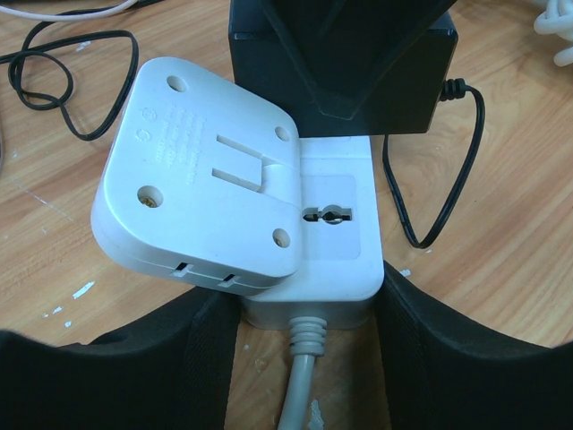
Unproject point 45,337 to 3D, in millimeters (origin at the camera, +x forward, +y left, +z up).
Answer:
(145, 87, -44)

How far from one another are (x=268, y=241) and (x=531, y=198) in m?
0.132

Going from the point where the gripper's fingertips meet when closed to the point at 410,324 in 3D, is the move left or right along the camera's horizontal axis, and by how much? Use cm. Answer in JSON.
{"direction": "right", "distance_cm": 2.2}

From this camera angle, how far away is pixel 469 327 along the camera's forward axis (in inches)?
3.22

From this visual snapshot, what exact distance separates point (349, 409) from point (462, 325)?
0.206ft

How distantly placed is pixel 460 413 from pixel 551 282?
11.3cm

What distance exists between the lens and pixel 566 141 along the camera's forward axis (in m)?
0.184

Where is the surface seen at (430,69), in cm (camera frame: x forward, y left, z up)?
(12.1, -4.6, 4.6)

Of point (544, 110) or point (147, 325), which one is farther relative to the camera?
point (544, 110)

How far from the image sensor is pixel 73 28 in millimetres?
240

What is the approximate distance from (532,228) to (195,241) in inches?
5.66

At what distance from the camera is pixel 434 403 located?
0.078 metres

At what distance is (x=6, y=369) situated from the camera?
4.0cm

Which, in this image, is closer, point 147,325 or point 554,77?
point 147,325

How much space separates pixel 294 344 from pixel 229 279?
0.130 feet

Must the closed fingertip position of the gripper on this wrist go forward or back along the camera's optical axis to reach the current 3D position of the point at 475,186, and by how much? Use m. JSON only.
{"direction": "forward", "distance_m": 0.023}

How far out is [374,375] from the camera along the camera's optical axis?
13.3 centimetres

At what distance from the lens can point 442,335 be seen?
77 millimetres

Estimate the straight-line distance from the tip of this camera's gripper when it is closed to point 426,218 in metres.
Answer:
0.056

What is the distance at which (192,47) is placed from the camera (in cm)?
22.8

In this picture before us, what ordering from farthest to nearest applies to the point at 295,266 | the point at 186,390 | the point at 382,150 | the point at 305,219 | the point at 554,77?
the point at 554,77 → the point at 382,150 → the point at 305,219 → the point at 295,266 → the point at 186,390

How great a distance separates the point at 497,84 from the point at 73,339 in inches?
9.23

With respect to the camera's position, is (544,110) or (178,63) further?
(544,110)

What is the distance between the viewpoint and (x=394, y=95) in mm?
129

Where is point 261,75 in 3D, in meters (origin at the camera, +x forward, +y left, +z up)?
(0.126, 0.008, 0.045)

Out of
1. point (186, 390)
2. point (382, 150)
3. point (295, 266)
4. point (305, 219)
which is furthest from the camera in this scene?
point (382, 150)

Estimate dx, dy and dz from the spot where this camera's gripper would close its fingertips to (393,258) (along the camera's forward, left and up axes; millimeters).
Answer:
(6, -34, 2)
